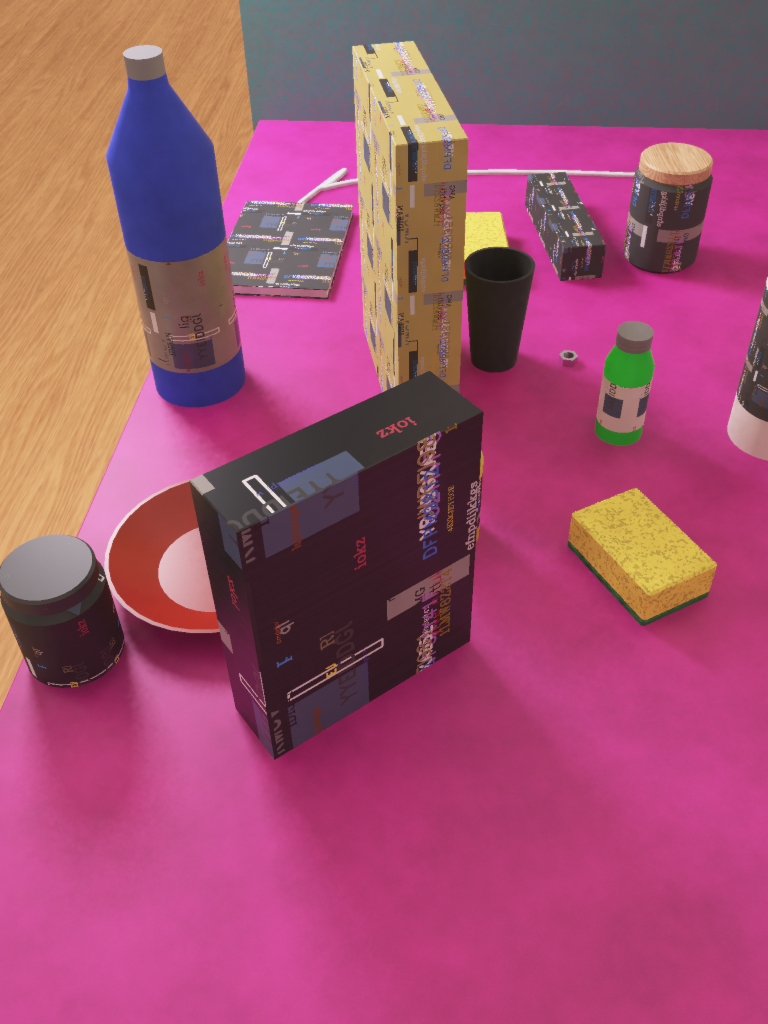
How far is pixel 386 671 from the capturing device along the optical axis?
0.711 metres

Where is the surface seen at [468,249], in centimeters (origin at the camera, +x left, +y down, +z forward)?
(-9.2, -28.6, 111.5)

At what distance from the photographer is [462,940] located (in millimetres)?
598

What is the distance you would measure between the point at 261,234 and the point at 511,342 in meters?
0.372

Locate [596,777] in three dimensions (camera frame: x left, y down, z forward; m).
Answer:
(-0.140, 0.175, 0.675)

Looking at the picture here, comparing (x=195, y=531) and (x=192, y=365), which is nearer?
(x=195, y=531)

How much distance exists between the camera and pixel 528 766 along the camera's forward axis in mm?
682

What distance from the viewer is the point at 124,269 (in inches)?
112.64

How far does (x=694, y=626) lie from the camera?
76.5 centimetres

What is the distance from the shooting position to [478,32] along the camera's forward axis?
1339mm

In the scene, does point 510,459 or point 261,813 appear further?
point 510,459

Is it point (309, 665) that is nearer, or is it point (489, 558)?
point (309, 665)

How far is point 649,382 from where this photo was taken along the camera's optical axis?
2.884 ft

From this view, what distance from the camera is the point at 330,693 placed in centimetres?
68.4

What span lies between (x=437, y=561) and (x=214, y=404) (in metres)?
0.385

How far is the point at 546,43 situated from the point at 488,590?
2.879 ft

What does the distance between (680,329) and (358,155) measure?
376 millimetres

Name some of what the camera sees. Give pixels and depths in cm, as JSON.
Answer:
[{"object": "bottle", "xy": [626, 385], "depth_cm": 87.3}]
